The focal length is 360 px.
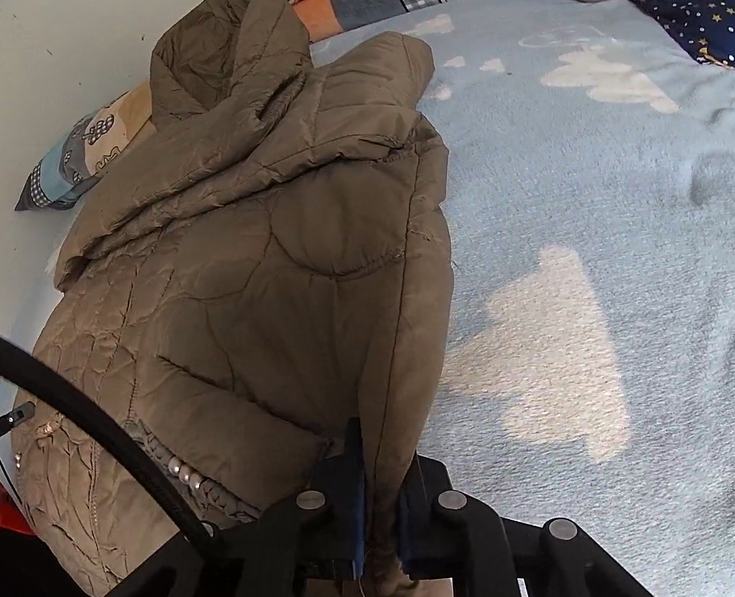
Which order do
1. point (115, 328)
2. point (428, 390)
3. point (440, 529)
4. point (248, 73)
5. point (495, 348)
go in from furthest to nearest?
point (248, 73)
point (115, 328)
point (495, 348)
point (428, 390)
point (440, 529)

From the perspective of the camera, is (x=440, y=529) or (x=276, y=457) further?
(x=276, y=457)

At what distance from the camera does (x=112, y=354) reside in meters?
0.24

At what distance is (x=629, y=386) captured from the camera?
120 mm

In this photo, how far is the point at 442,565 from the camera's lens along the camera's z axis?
0.198 feet

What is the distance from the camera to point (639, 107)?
0.20m

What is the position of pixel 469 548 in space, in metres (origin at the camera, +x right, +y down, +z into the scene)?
(0.021, 0.049, 0.057)

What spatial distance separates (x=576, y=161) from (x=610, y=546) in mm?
214

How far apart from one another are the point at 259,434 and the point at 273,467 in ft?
0.06

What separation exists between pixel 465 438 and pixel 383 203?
117 millimetres

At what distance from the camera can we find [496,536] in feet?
0.20

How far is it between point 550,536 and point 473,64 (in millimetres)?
396

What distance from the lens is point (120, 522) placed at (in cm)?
15.6

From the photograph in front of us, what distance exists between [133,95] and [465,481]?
1002 millimetres

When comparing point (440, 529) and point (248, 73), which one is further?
point (248, 73)

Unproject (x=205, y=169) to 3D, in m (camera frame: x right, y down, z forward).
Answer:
(-0.130, -0.106, 0.257)

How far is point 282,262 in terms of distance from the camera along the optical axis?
0.19m

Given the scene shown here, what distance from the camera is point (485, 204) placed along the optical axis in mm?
200

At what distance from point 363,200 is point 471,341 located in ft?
0.29

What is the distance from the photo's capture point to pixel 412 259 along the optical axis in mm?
132

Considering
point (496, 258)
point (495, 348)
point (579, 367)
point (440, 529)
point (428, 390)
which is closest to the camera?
point (440, 529)

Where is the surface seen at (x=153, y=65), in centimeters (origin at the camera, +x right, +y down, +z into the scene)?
(-32.9, -37.3, 40.1)

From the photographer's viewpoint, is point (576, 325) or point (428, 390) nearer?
point (428, 390)
